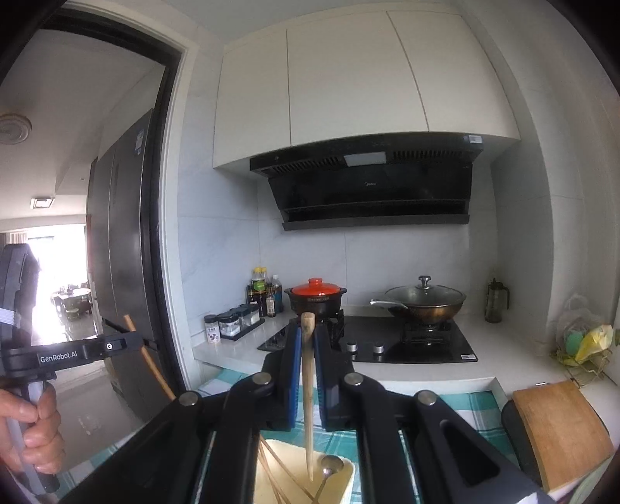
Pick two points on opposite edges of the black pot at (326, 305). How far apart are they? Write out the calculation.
Real span ≈ 19.7 cm
Edge pixels: (290, 304), (340, 303)
Span in pixels = sqrt((340 - 290)^2 + (304 - 303)^2) = 50 px
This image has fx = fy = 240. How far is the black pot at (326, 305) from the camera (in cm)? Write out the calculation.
Depth = focal length * real span / span in pixels = 240 * 19.7 / 50 = 94.6 cm
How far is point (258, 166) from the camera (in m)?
0.865
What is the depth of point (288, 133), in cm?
79.3
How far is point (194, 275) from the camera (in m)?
0.856
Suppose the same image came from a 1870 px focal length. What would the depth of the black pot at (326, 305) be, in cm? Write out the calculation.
Depth = focal length * real span / span in pixels = 1870 * 19.7 / 50 = 736.8 cm
